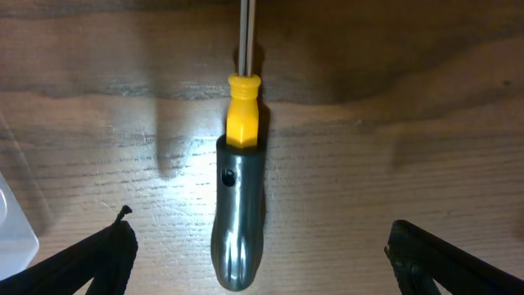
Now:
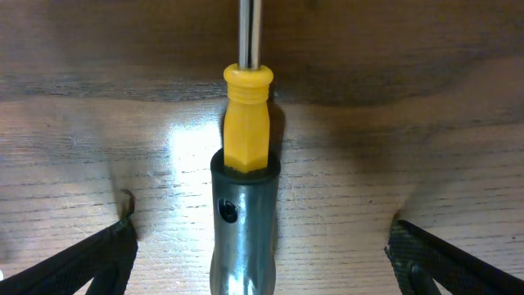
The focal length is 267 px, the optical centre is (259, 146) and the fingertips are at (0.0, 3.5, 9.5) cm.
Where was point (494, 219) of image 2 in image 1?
[434, 197]
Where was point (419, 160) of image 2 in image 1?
[371, 146]
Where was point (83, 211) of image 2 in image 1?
[111, 187]
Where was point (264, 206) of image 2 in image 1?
[255, 174]
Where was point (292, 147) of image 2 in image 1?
[275, 136]
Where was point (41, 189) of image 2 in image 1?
[81, 168]
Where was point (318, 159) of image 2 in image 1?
[295, 145]
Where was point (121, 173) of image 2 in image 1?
[146, 155]
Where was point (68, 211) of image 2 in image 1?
[99, 188]
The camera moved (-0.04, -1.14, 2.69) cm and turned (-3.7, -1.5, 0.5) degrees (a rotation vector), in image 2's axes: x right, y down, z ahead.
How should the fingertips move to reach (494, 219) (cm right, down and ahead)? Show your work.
In image 1: (434, 197)
Lens distortion: small
Corrected for the turn = (434, 197) rotated by (3.7, 1.5, -0.5) degrees = (443, 178)
Shift in x = 443 − 494 = -51 px
Pixels from centre = 443 − 259 = 184 px
Depth = (focal length × move right − pixels from centre × move ahead) ÷ shift = (267 × (-0.04) − 184 × 2.69) ÷ (-51) = (-10.68 − 494.96) ÷ (-51) = -505.64 ÷ (-51) = 9.9 cm
Right of the camera ≈ 8.9 cm
Down from the camera ≈ 2.7 cm
Offset = (right, down, depth) − fingertips = (8.9, 2.7, 9.9) − (0.0, 3.5, 9.5) = (8.9, -0.8, 0.4) cm
Between the fingers? no
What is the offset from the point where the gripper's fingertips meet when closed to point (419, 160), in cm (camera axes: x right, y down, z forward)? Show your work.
In image 1: (371, 146)
Lens distortion: small
Corrected for the turn = (371, 146) rotated by (3.7, 1.5, -0.5) degrees = (379, 128)
Shift in x = 379 − 419 = -40 px
Pixels from centre = 379 − 259 = 120 px
Depth = (focal length × move right − pixels from centre × move ahead) ÷ shift = (267 × (-0.04) − 120 × 2.69) ÷ (-40) = (-10.68 − 322.8) ÷ (-40) = -333.48 ÷ (-40) = 8.3 cm
Right of the camera = (x − centre x) × depth ÷ focal length = (419 − 259) × 8.3 ÷ 267 = 5.0 cm
Down from the camera = (y − centre y) × depth ÷ focal length = (160 − 146) × 8.3 ÷ 267 = 0.4 cm
Offset = (right, down, depth) − fingertips = (5.0, 0.4, 8.3) − (0.0, 3.5, 9.5) = (5.0, -3.1, -1.2) cm
Between the fingers? no
